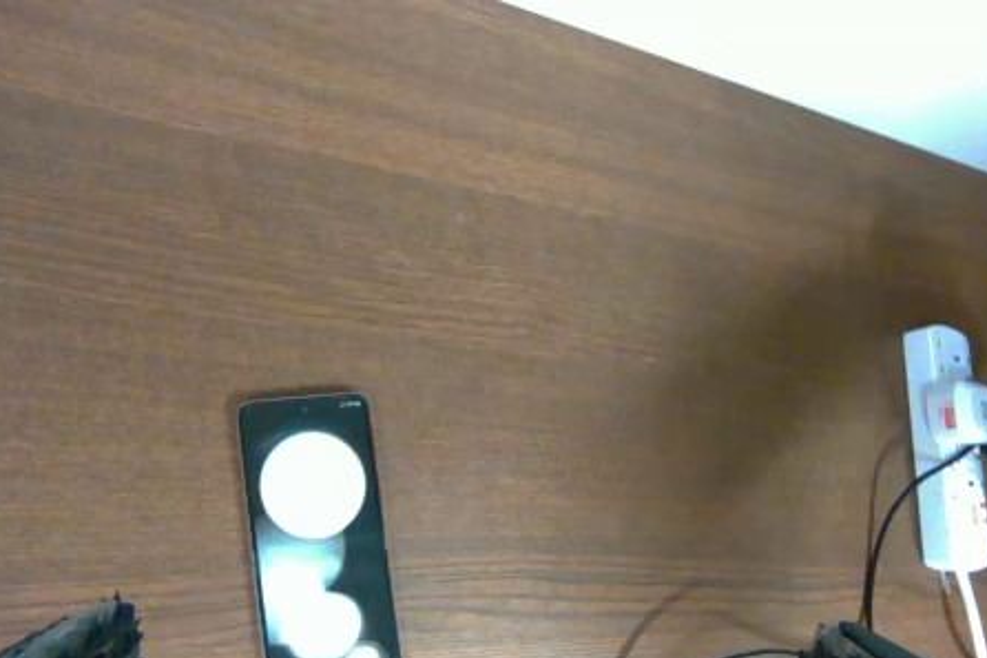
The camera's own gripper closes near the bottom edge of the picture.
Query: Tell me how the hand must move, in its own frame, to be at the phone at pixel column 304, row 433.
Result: Left 98 mm / down 115 mm / forward 271 mm
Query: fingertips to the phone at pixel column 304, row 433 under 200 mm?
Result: No
